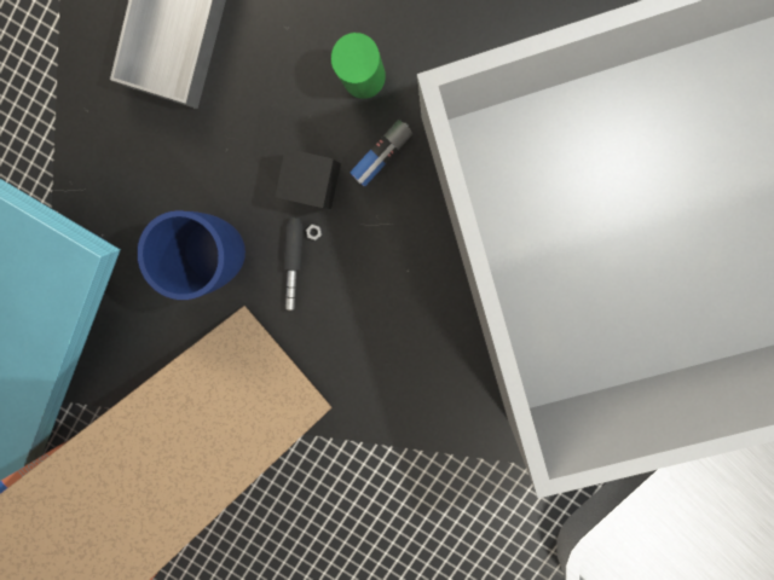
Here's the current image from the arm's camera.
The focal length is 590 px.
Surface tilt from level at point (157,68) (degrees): 0
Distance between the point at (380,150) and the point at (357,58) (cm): 6
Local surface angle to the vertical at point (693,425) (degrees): 0
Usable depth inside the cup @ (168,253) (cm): 6
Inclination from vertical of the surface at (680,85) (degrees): 90
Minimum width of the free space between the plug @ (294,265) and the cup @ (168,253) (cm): 3
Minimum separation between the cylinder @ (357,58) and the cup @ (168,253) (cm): 12
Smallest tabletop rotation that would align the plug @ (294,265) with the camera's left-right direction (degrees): 86
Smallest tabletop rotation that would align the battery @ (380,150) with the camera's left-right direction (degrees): 47
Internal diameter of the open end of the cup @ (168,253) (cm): 5
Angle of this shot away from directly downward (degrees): 8
